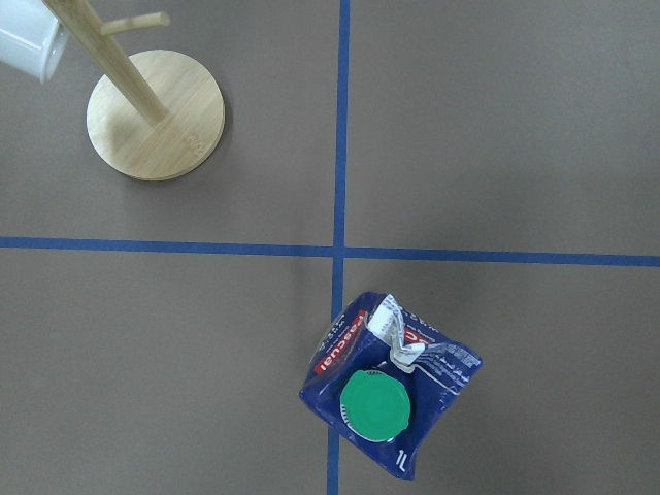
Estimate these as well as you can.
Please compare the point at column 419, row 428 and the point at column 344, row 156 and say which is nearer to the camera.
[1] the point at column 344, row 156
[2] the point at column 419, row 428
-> 2
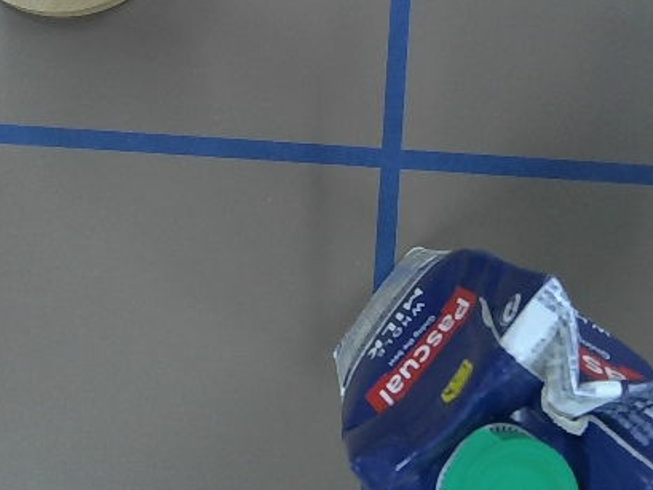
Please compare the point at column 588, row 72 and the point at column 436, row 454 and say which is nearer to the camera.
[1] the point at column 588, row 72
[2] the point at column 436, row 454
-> 2
